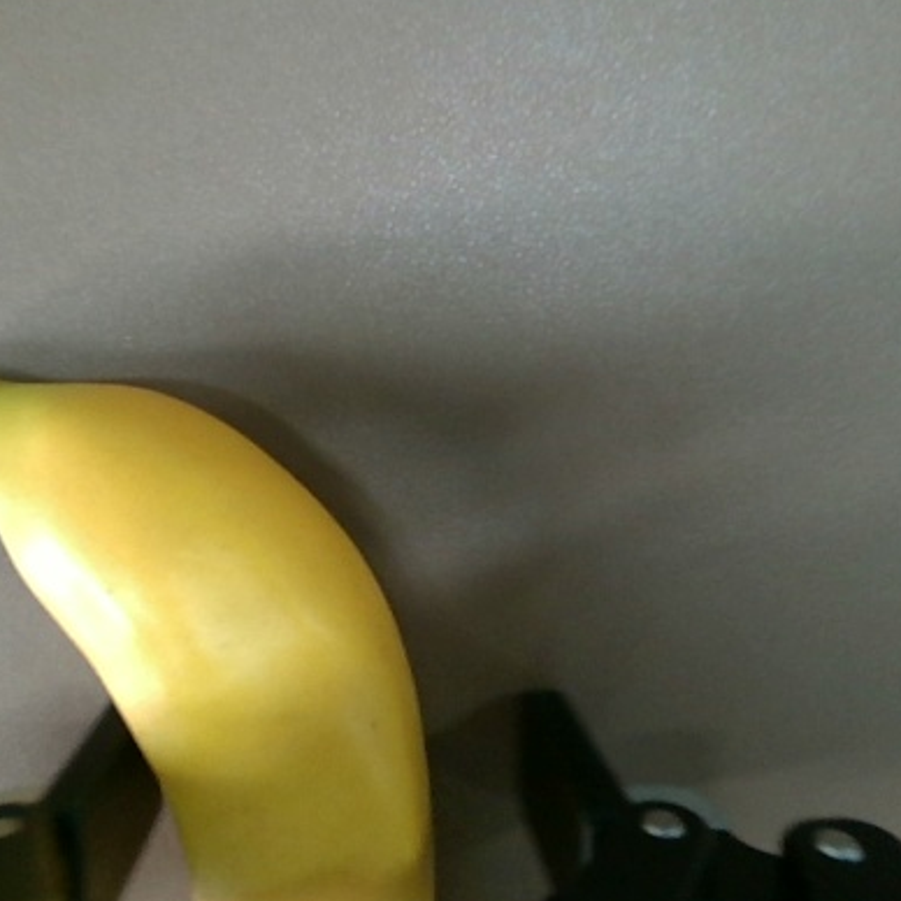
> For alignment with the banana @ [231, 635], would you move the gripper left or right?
left
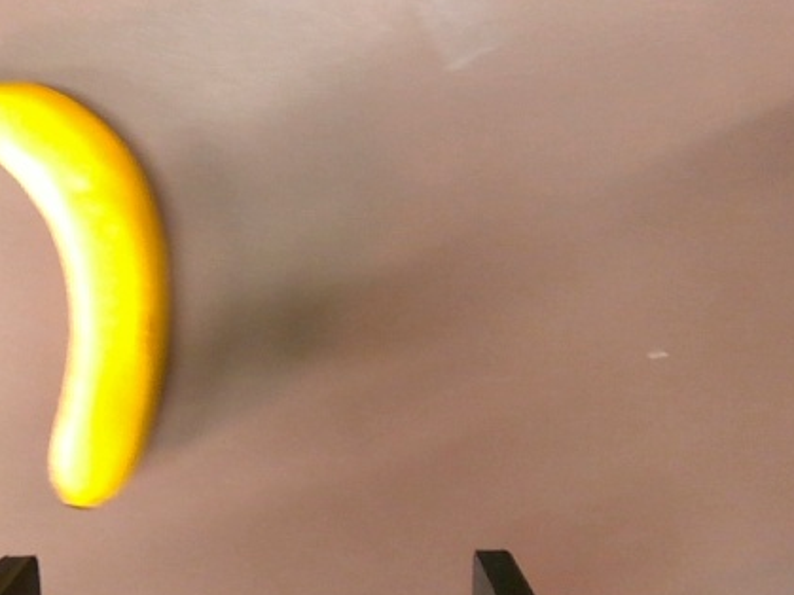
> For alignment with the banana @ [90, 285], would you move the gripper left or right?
left
